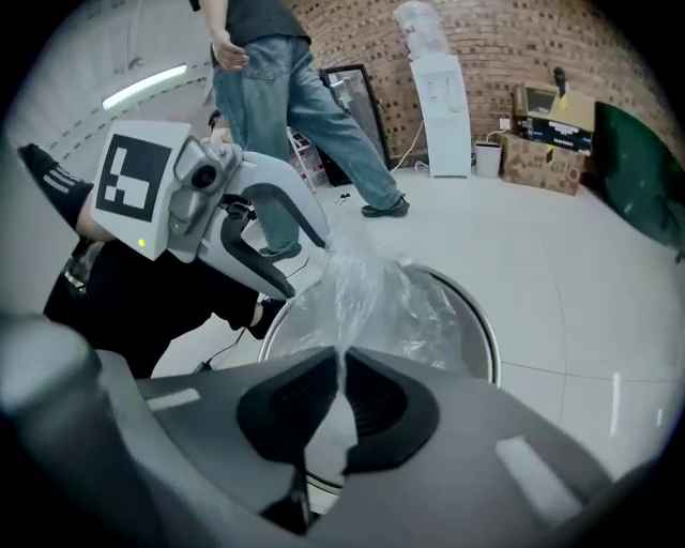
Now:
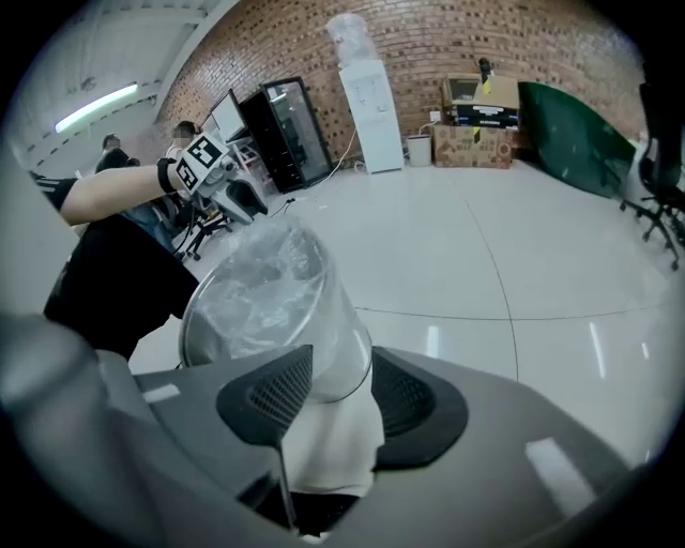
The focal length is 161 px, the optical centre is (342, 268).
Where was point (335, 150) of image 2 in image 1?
[394, 146]
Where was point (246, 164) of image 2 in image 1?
[299, 151]
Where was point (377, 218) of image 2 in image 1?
[448, 233]
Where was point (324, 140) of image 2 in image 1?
[384, 135]
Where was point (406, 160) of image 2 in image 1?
[472, 167]
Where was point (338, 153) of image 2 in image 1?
[397, 150]
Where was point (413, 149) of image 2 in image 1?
[481, 157]
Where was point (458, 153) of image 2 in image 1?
[528, 170]
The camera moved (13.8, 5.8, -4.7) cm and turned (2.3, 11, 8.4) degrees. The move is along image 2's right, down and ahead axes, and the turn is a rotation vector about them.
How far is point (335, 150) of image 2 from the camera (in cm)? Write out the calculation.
In image 1: (394, 146)
Lens distortion: too large to triangulate
Depth by eye ≈ 149.9 cm
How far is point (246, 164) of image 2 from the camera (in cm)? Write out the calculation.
In image 1: (299, 151)
Lens distortion: too large to triangulate
Depth by eye ≈ 140.5 cm
